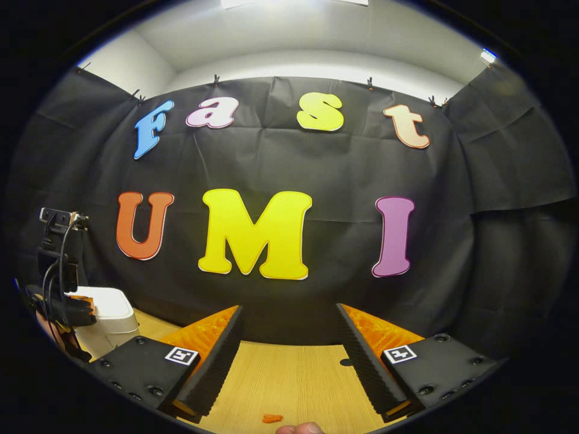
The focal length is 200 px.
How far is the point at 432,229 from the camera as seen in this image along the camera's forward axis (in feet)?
1.914

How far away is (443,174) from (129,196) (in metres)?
1.375

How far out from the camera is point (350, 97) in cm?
74.8

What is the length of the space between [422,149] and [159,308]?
1.365 metres

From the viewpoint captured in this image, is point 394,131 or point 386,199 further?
point 394,131

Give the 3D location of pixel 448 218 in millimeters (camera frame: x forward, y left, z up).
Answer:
(586, -643, 0)

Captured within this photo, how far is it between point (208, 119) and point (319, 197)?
62.1cm

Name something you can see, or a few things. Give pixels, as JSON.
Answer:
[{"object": "bin", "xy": [108, 319]}]

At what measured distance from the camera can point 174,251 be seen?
1.922ft

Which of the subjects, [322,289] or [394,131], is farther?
[394,131]

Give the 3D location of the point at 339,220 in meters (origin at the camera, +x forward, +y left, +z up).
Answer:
(0.596, -0.159, -0.014)

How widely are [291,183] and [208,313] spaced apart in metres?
0.600

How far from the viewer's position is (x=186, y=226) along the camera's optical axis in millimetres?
602

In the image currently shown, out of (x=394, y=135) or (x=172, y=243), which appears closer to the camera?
(x=172, y=243)

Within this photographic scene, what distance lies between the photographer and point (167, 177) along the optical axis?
63.6cm

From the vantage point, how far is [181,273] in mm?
577

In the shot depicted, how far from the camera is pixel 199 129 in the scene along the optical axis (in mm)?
681

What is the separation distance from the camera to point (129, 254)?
572 mm
